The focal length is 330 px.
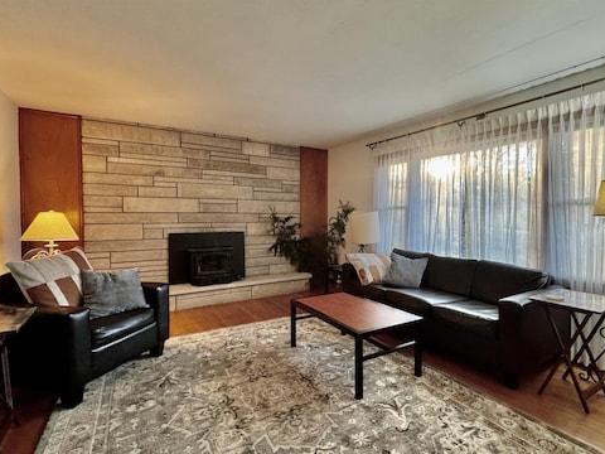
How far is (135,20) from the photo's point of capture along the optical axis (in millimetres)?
2122

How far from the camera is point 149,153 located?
15.2 feet

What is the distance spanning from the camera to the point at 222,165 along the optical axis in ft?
16.7

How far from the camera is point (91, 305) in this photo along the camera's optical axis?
268 centimetres

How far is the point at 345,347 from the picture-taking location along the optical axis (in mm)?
2989

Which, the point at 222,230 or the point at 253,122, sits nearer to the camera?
the point at 253,122

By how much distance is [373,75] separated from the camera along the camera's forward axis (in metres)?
2.75

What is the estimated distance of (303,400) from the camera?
2.18 m

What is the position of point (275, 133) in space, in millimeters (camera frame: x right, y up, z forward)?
(-362, 1355, 4820)

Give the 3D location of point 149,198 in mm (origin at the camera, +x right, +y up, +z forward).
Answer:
(-2023, 379, 4654)

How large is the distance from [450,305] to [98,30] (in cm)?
329

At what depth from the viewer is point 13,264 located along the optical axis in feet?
7.93

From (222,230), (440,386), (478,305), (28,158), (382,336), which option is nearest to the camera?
(440,386)

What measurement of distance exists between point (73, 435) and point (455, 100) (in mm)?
3981

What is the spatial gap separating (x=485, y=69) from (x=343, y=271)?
2540 millimetres

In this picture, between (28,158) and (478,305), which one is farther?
(28,158)

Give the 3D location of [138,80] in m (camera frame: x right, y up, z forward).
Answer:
(-1.43, 1.29, 3.06)

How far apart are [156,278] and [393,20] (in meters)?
4.24

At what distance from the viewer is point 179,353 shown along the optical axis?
119 inches

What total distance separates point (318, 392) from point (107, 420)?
1276 mm

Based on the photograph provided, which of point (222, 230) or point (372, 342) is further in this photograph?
point (222, 230)

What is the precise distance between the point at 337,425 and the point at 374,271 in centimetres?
203

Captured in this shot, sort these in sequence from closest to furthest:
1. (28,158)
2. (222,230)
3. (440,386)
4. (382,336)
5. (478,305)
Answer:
1. (440,386)
2. (478,305)
3. (382,336)
4. (28,158)
5. (222,230)
